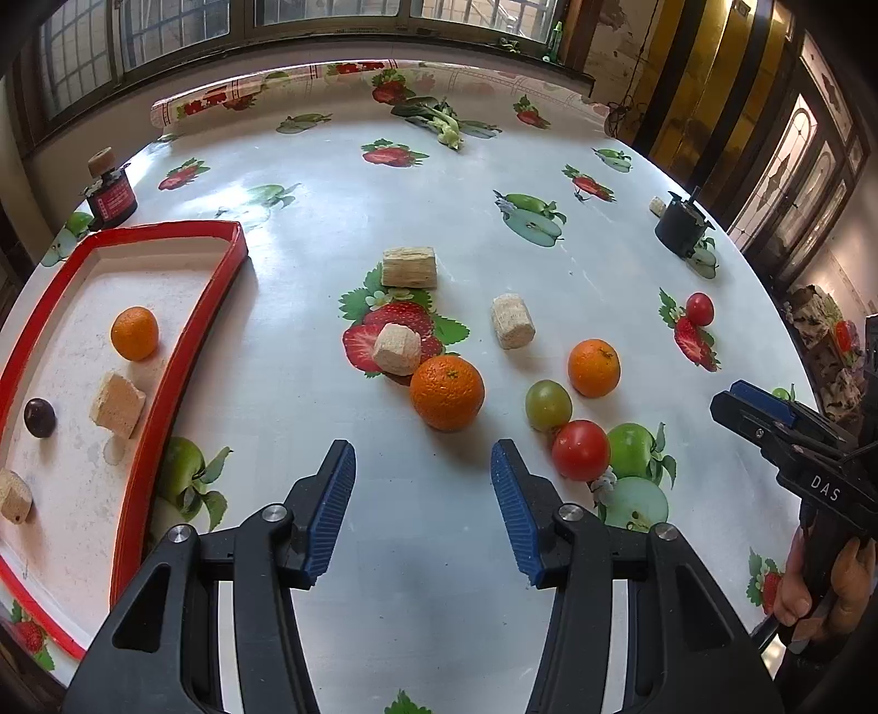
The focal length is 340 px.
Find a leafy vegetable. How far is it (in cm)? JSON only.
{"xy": [439, 122], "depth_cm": 37.1}
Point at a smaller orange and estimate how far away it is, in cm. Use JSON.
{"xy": [593, 368], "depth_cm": 17.5}
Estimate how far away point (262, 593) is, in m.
0.05
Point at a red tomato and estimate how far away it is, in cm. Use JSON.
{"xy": [580, 450], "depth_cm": 14.6}
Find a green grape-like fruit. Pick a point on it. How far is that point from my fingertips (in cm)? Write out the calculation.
Where the fingertips would meet: pixel (421, 448), depth ≈ 13.1 cm
Green grape-like fruit: pixel (547, 405), depth ≈ 16.3 cm
Forward = object depth - fingertip depth = 16.3 - 13.1 = 3.2 cm
Right of the fingertips ≈ 6.4 cm
Down from the fingertips ≈ -1.2 cm
Distance = √(forward² + right² + down²) = √(3.2² + 6.4² + (-1.2)²) = 7.3 cm
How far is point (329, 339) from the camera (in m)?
0.19
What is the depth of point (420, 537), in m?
0.14
